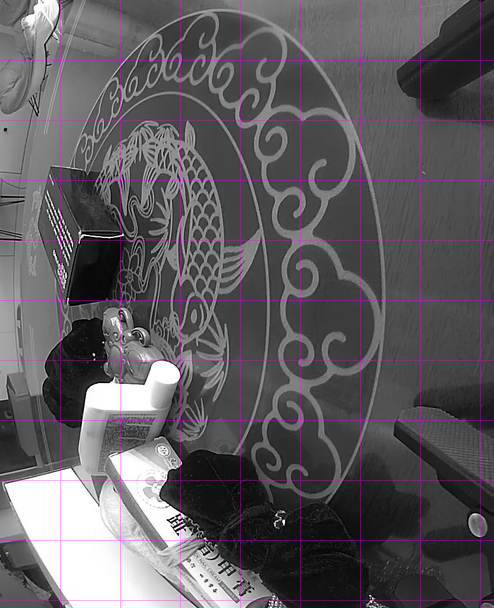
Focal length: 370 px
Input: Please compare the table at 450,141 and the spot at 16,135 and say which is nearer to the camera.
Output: the table at 450,141
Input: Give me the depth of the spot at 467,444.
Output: about 0.080 meters
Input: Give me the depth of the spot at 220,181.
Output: about 0.166 meters
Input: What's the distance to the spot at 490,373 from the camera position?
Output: about 0.095 meters
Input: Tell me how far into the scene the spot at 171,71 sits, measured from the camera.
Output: about 0.189 meters
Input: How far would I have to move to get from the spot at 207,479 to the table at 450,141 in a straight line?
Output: about 0.163 meters
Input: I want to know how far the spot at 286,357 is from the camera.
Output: about 0.149 meters
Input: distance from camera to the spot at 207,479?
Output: about 0.150 meters
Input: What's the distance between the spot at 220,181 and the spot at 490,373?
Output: about 0.139 meters
